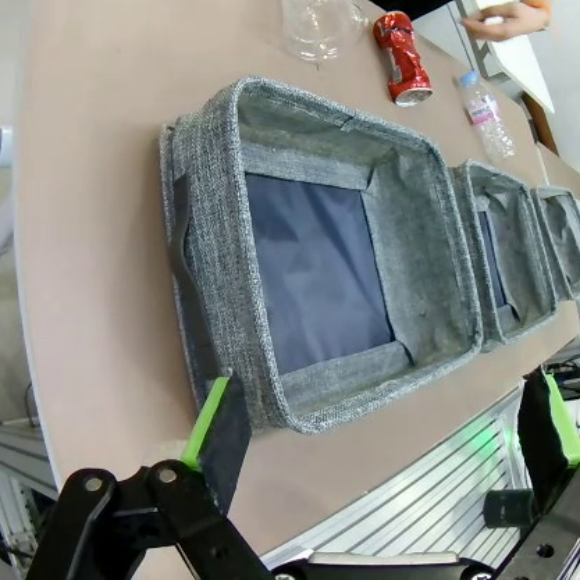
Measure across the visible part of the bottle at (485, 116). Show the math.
Actual size ≈ 16.7 cm
Endpoints: (467, 72), (502, 157)
Size in the image = √((502 − 467)² + (157 − 72)²) = 92 px
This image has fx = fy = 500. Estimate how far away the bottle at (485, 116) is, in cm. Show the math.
Depth = focal length × actual size ÷ size in the image = 500 × 16.7 ÷ 92 = 90.8 cm
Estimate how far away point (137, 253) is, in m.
0.307
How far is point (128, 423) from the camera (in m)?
0.272
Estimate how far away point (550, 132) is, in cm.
371.9
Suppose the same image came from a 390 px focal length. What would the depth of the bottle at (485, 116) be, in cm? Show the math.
Depth = focal length × actual size ÷ size in the image = 390 × 16.7 ÷ 92 = 70.8 cm
